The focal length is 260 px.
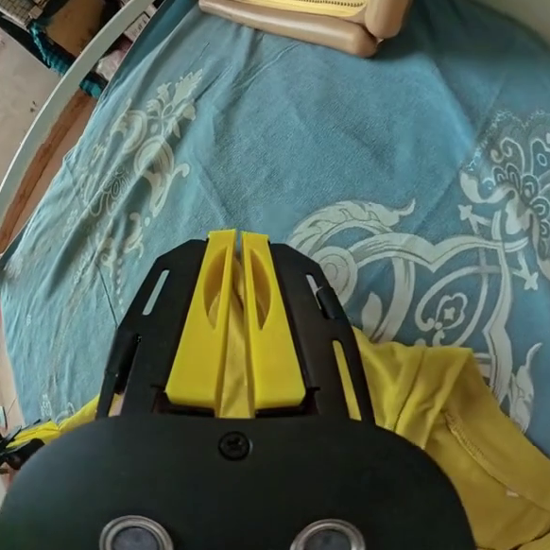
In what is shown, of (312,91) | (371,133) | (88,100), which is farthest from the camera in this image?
(88,100)

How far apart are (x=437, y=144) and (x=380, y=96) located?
0.06m

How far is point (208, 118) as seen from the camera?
25.2 cm

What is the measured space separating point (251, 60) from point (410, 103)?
187 millimetres

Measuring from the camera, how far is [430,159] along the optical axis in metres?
0.17

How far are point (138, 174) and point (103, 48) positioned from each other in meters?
0.29

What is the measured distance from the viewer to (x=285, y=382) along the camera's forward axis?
0.07 metres

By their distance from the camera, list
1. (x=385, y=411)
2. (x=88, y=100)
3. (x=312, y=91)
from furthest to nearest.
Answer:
(x=88, y=100) > (x=312, y=91) > (x=385, y=411)

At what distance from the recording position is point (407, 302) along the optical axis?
0.549 feet

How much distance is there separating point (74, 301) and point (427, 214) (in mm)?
427

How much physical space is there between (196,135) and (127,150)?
0.423 ft

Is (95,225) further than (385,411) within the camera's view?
Yes

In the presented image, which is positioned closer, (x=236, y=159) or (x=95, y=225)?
(x=236, y=159)

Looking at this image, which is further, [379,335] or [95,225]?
[95,225]

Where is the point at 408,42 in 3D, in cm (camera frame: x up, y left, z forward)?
(20.4, -13.4, 16.8)

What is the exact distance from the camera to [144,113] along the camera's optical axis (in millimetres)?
303

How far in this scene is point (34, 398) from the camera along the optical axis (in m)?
0.33

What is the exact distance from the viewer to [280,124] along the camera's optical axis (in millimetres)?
219

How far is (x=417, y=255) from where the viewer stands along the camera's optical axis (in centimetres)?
16.7

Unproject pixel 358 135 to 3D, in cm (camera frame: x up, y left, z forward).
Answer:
(10.9, -7.1, 19.0)

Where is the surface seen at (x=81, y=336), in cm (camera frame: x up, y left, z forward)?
(-9.2, 25.6, 29.3)

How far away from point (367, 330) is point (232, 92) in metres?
0.27

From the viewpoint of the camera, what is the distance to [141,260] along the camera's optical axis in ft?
0.87
